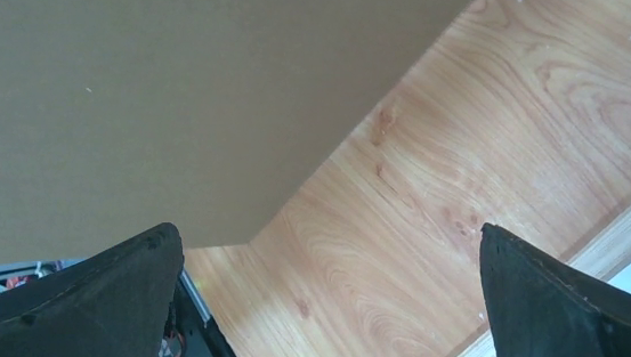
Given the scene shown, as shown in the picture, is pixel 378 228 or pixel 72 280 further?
pixel 378 228

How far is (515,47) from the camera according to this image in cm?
26.6

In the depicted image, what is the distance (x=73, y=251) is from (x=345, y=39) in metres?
0.243

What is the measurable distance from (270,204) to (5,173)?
194mm

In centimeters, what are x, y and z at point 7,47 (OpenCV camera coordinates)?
(-12.4, -5.3, 20.3)

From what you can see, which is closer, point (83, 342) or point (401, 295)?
point (83, 342)

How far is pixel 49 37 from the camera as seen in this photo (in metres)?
0.206

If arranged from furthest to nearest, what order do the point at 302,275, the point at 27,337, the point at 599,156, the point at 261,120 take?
the point at 302,275, the point at 261,120, the point at 599,156, the point at 27,337

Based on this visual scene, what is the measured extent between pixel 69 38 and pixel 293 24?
3.94 inches

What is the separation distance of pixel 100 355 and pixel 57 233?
10.08 inches

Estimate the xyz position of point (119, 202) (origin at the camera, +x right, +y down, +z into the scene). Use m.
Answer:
(-0.126, 0.015, 0.324)

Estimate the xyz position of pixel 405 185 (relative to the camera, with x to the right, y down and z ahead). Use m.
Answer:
(0.061, 0.005, 0.326)

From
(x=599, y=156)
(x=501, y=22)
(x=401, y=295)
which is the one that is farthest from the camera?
(x=401, y=295)

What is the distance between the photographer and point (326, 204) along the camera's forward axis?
380 millimetres

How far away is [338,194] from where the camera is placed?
1.219ft

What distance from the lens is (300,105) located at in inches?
12.06

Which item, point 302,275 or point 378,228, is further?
point 302,275

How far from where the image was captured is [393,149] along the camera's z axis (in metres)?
0.332

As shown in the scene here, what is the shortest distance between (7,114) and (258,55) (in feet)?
0.391

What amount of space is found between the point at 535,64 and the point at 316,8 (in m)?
0.122

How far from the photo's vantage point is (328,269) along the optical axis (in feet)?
1.262

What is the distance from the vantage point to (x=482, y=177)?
0.936 feet

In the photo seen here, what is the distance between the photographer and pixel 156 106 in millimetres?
262
